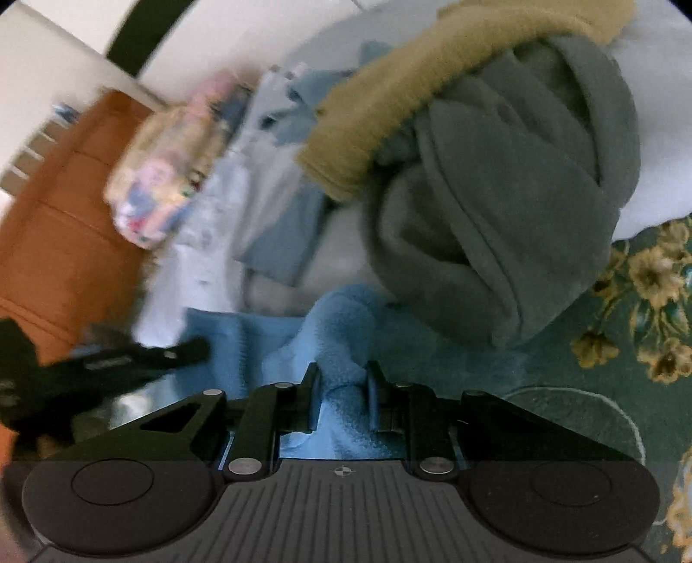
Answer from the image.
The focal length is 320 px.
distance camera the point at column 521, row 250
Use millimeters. 130 millimeters.
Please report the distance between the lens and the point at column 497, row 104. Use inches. 5.5 inches.
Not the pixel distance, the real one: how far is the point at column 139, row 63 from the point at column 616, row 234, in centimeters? 198.1 centimeters.
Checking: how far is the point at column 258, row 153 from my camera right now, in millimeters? 484 millimeters.
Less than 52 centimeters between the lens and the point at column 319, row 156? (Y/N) Y.
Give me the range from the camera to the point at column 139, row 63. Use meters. 1.120 meters.
